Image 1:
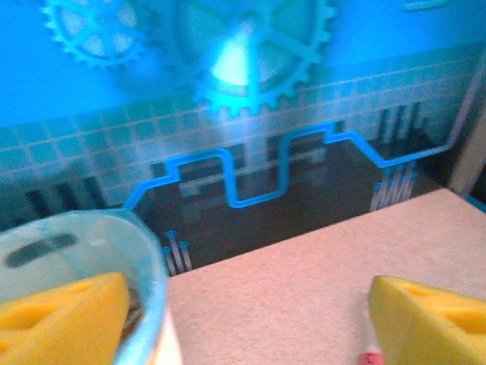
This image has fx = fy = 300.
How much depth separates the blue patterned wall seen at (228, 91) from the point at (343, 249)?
~214 mm
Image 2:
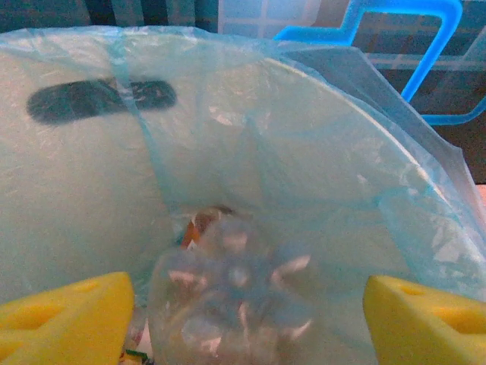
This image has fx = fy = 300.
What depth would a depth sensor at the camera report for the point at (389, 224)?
~127 mm
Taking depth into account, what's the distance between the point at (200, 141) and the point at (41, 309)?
~147 mm
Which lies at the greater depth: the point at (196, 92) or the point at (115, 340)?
The point at (196, 92)
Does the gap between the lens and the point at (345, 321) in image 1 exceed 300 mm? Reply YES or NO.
YES
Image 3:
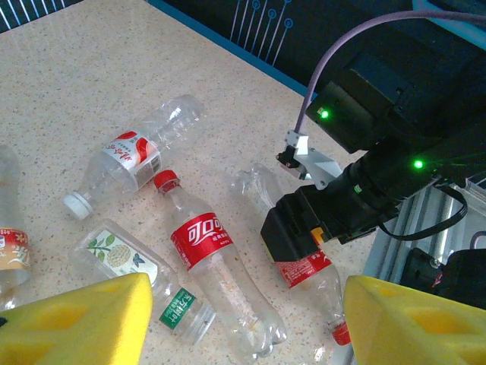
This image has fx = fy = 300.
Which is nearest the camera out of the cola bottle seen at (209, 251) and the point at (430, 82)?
The cola bottle seen at (209, 251)
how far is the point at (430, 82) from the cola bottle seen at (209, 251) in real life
~459 mm
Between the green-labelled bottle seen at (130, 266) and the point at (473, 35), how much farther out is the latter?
~119 mm
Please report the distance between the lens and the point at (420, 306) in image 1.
~68 mm
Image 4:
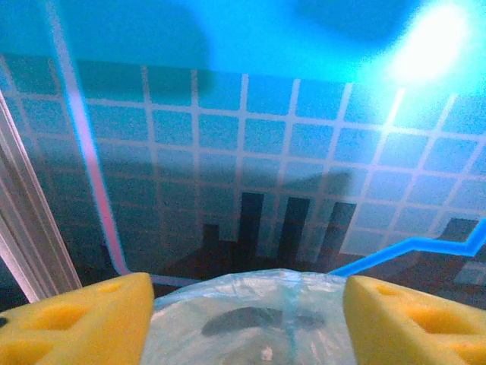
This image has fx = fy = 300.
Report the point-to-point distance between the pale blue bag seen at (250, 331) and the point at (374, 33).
~222 mm
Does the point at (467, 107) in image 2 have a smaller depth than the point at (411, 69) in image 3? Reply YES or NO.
YES
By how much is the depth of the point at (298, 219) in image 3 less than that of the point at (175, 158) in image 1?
213 mm
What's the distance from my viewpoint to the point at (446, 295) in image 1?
~74 mm
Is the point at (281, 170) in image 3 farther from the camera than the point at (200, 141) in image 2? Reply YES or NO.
YES
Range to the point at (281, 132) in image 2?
~173 mm
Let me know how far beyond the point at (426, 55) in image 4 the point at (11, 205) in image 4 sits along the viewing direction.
~75 mm
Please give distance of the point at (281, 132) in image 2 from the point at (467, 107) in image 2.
~340 mm
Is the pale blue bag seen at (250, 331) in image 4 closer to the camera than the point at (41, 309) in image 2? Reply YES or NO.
NO
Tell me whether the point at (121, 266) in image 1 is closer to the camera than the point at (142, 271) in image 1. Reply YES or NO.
NO
